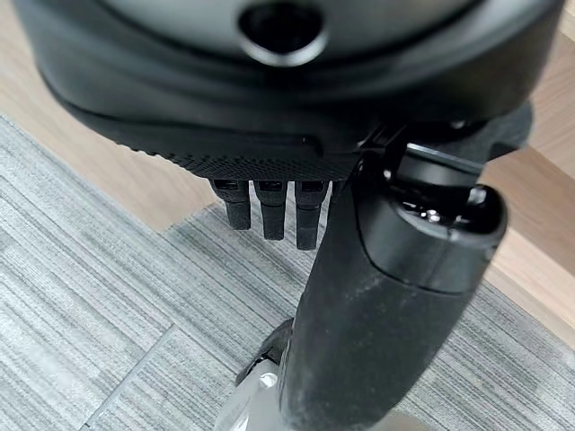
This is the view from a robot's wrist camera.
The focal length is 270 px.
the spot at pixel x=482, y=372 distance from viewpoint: 0.54 metres.
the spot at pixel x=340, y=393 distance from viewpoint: 0.10 metres.
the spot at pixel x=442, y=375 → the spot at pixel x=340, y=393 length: 0.56 metres.
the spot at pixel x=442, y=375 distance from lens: 0.54 metres.
